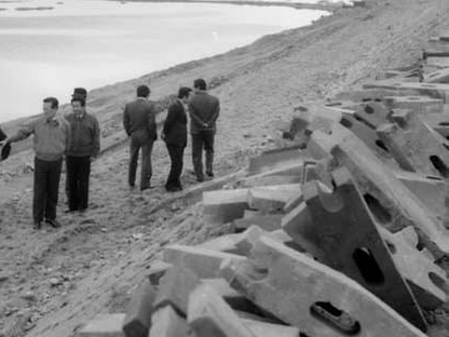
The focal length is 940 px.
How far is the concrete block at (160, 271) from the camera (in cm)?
488.5
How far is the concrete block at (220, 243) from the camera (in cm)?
509.8
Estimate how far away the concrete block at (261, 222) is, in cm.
556.6
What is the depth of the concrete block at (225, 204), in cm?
648.0
